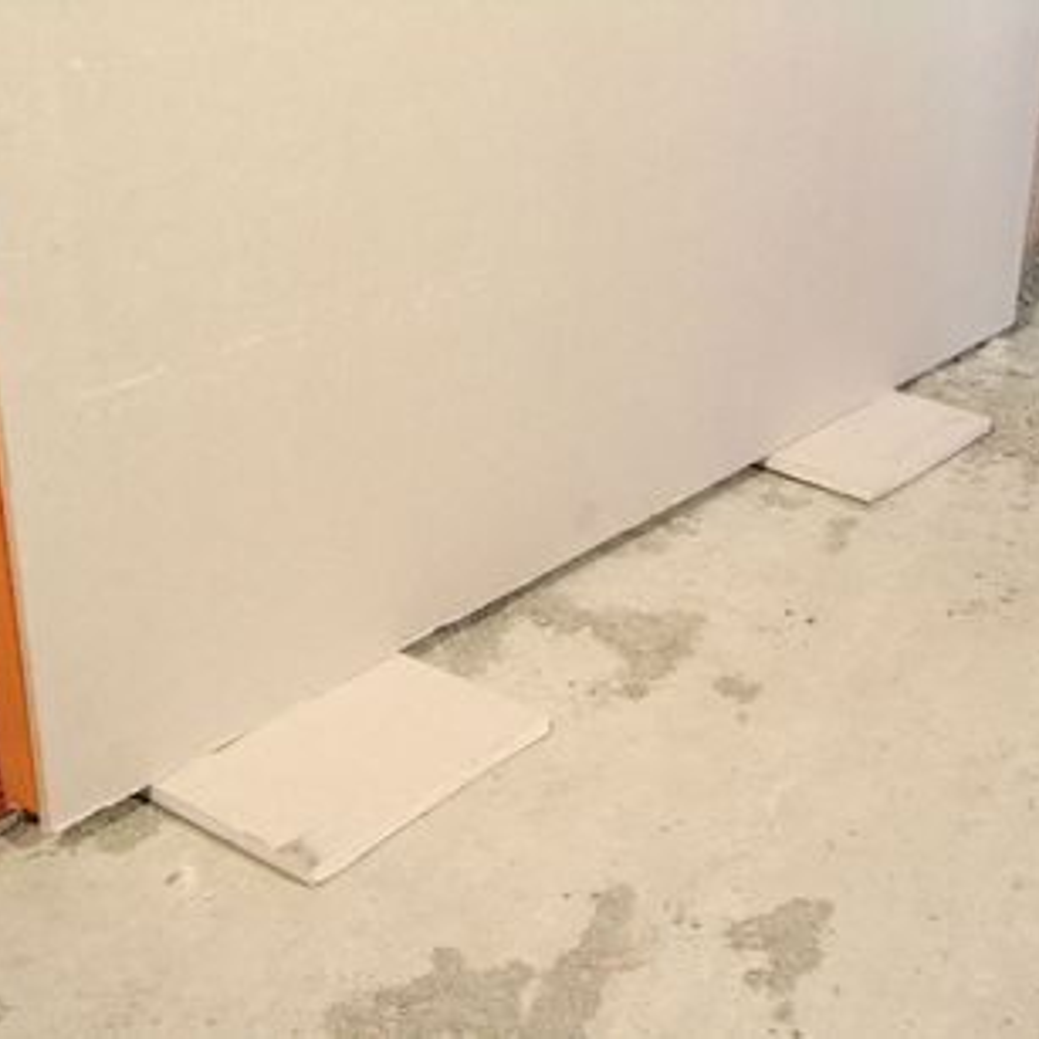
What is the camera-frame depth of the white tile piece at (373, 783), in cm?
106.2
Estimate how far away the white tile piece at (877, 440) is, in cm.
151.8
